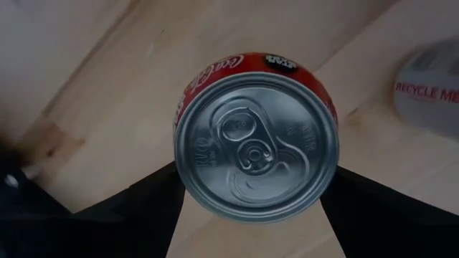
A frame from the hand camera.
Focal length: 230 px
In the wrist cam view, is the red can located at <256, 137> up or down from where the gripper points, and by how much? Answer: up 2.7 centimeters
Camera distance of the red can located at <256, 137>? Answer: 7.7 centimeters
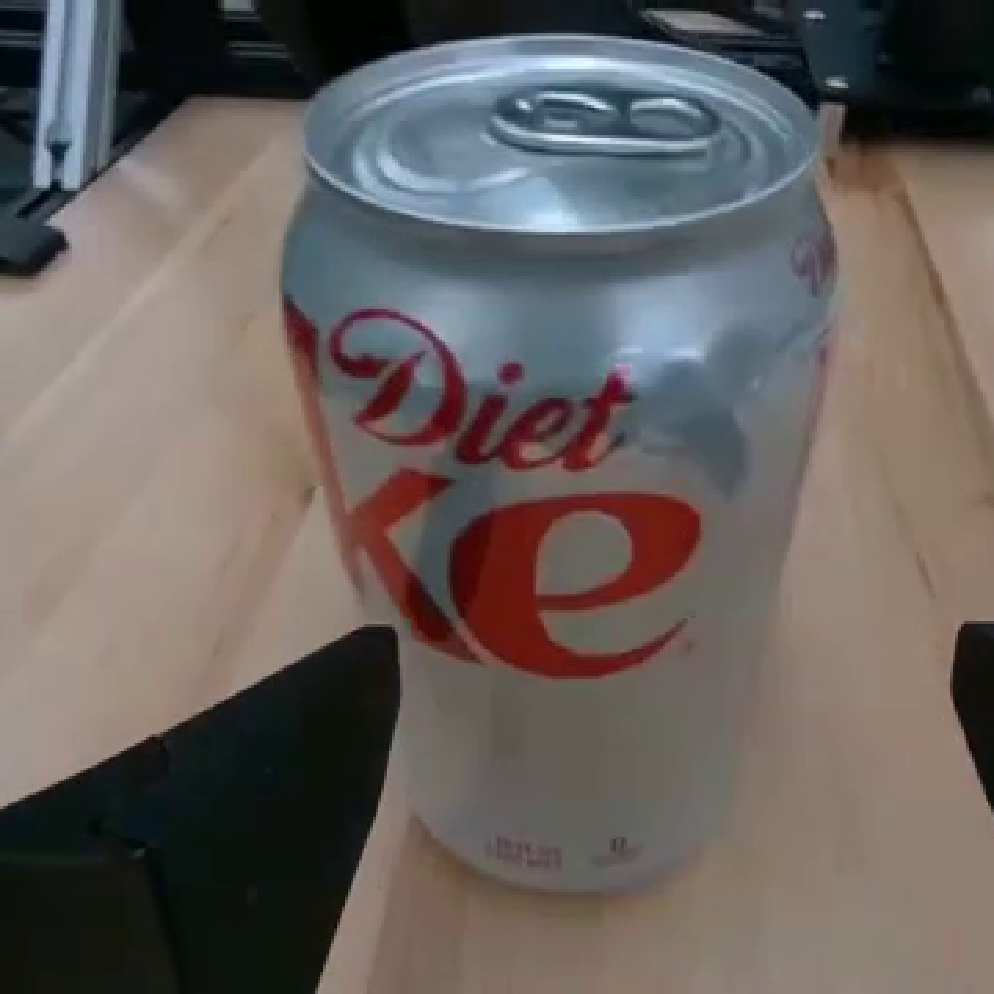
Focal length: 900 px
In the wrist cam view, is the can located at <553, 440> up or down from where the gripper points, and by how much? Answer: up 3.0 centimeters
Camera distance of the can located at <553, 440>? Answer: 9.0 centimeters
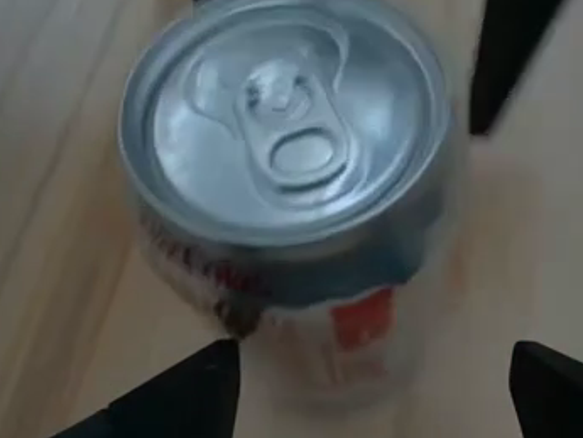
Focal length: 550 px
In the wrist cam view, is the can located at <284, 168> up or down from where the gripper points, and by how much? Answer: up 4.0 centimeters
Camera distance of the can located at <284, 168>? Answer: 9.4 centimeters
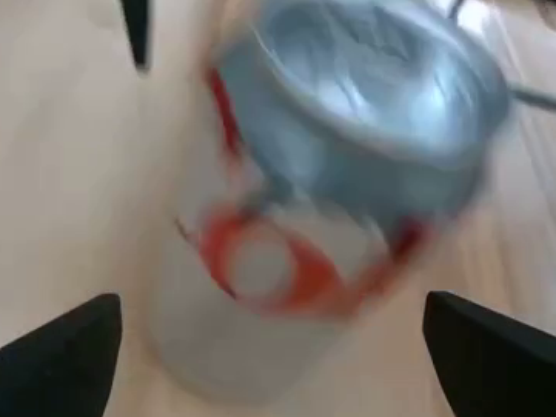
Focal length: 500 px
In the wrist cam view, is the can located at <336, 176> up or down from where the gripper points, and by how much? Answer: up 3.0 centimeters
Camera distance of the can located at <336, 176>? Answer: 9.6 centimeters
